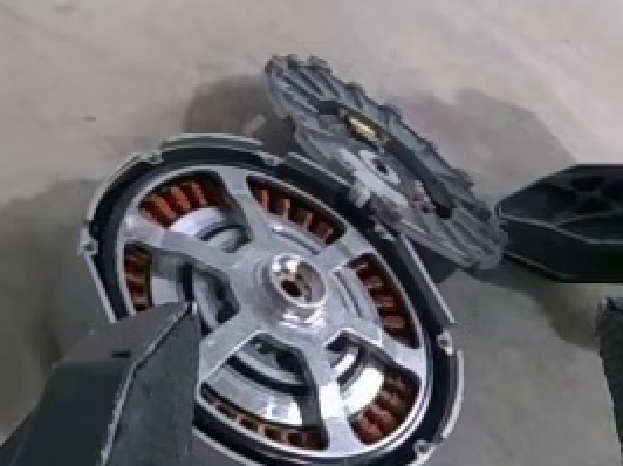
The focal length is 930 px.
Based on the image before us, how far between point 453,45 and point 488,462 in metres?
0.17

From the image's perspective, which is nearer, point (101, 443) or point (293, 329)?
point (101, 443)

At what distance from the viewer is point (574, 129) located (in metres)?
0.32

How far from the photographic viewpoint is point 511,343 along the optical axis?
0.726 ft

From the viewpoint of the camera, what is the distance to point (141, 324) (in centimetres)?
11.3

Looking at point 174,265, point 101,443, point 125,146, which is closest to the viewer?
point 101,443

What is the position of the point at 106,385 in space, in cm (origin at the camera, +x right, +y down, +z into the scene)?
(-1.8, 1.3, 8.0)

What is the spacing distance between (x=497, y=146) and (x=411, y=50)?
0.145 ft

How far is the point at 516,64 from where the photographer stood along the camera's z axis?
332 mm

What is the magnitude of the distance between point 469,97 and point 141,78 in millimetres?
120

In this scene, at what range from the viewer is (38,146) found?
188 mm

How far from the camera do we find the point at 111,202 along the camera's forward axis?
156 mm

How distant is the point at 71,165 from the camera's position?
18.9 centimetres

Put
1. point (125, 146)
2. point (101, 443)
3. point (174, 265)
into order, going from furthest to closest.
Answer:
point (125, 146) > point (174, 265) > point (101, 443)

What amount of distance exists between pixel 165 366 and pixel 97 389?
2.8cm

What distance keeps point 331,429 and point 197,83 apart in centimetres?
11.2

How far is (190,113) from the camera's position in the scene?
0.721ft

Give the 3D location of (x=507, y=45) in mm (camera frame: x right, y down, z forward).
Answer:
(71, -69, 339)

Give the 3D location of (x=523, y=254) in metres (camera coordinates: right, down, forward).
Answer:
(0.055, 0.006, 0.241)

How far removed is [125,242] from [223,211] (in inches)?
1.04

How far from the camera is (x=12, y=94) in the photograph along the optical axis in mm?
193

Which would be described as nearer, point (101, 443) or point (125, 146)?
point (101, 443)

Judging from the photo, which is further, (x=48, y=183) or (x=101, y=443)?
(x=48, y=183)
